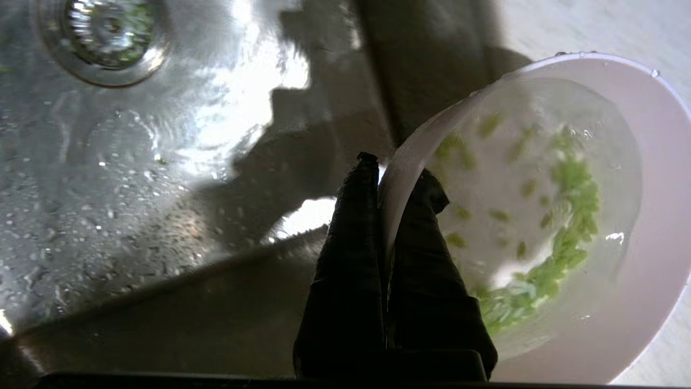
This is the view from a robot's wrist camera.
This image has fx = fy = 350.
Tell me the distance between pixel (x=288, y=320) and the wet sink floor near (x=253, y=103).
10.1 in
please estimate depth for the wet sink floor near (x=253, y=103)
14.6 in
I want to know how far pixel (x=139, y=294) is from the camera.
16.1 in
